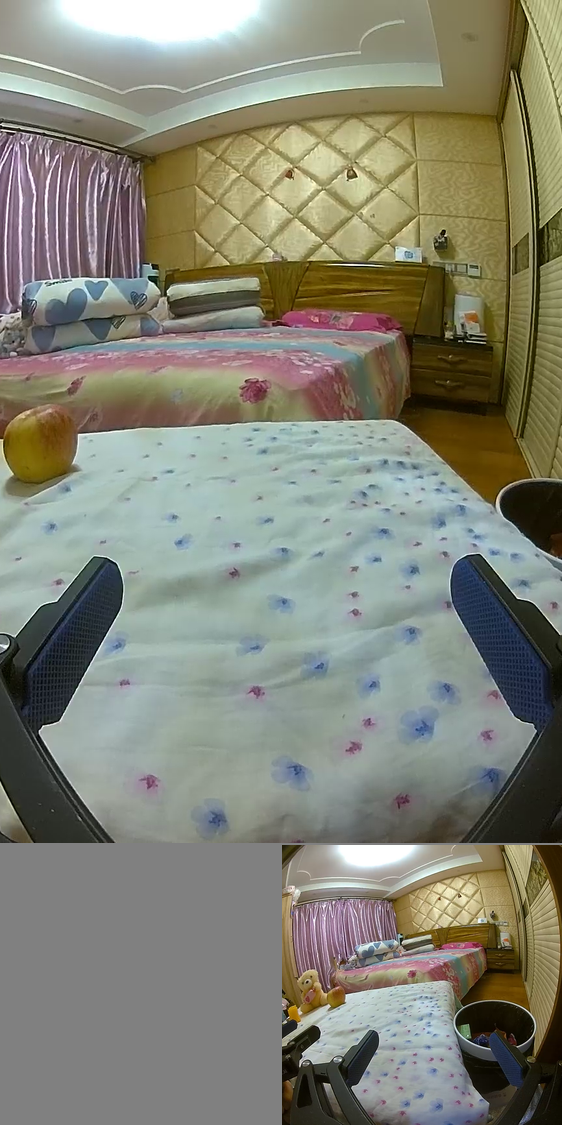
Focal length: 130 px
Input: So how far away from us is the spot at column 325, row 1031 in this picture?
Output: 1.0 feet
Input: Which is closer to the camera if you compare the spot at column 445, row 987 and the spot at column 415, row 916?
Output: the spot at column 445, row 987
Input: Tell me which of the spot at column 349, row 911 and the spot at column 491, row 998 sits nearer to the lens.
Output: the spot at column 491, row 998
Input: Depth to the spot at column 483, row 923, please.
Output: 7.0 feet
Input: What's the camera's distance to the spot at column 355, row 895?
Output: 7.5 feet
